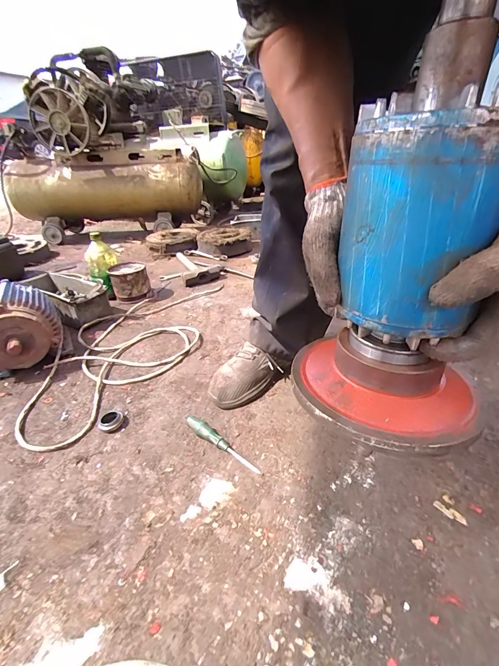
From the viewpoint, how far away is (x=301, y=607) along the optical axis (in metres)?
0.331

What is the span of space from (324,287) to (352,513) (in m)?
0.304

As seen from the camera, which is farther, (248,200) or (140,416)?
(248,200)

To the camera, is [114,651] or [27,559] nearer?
[114,651]

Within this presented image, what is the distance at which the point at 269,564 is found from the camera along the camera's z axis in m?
0.369

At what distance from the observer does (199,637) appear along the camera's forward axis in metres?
0.316

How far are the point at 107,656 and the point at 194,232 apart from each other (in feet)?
4.608

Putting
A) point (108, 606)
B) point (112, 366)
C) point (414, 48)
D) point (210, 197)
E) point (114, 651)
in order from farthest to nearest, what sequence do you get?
1. point (210, 197)
2. point (112, 366)
3. point (414, 48)
4. point (108, 606)
5. point (114, 651)

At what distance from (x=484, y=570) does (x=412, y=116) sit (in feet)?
1.483

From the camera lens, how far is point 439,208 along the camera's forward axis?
0.741 feet

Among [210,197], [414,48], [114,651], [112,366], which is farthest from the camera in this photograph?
[210,197]

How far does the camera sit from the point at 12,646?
32.4cm

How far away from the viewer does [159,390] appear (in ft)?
2.124

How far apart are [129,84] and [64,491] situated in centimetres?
201.1

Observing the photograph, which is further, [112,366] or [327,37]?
[112,366]

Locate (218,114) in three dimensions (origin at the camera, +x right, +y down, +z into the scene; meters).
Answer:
(-0.194, -1.345, 1.941)

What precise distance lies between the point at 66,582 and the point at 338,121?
0.606 metres

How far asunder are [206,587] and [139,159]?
5.279 ft

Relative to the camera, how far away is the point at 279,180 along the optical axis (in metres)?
0.465

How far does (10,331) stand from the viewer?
0.663 metres

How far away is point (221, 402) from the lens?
0.581 metres

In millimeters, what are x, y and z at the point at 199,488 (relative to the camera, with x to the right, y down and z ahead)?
(-72, 224, 454)

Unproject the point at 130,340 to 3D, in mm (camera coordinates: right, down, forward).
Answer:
(-311, 19, 823)
